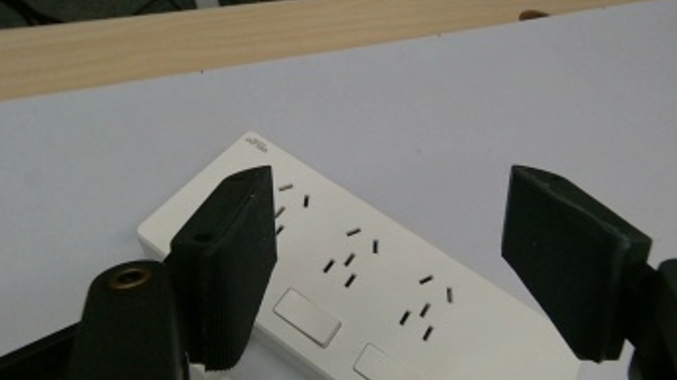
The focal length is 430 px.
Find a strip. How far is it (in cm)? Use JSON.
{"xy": [369, 301], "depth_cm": 19.9}
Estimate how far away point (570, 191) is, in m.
0.090
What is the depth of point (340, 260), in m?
0.208
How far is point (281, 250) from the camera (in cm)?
20.6
